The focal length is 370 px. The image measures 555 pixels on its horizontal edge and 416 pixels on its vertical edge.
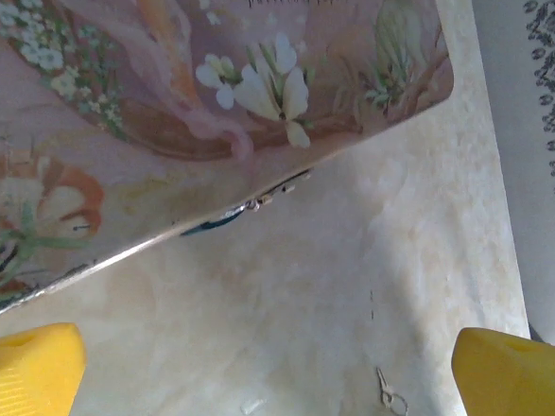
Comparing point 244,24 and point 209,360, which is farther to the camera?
point 209,360

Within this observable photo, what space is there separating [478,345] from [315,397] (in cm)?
15.8

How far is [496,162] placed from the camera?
0.468 m

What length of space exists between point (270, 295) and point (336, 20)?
0.454 feet

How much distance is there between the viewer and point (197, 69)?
86 millimetres

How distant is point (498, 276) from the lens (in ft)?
1.434

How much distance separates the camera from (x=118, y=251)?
0.070 m

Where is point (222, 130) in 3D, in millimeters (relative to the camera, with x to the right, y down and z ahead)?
(-13, -18, 89)

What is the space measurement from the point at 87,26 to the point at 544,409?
111mm

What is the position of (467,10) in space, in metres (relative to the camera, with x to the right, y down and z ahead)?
(0.227, -0.236, 0.449)

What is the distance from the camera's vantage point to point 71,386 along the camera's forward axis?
0.089 metres

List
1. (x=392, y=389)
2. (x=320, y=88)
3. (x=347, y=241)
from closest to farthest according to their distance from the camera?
1. (x=320, y=88)
2. (x=347, y=241)
3. (x=392, y=389)

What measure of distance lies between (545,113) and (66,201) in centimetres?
58.5

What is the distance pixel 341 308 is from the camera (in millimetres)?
243

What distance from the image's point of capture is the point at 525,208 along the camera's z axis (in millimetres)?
524

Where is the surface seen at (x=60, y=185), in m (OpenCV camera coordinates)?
(-0.039, -0.004, 0.065)

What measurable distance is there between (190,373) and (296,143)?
121 millimetres

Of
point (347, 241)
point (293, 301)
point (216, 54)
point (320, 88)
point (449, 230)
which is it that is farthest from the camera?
point (449, 230)

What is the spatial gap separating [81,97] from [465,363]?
10.4 centimetres

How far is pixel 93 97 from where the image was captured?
0.070 metres

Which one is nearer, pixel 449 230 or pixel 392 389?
pixel 392 389

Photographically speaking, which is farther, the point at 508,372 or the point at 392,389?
the point at 392,389

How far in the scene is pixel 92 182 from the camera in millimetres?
68
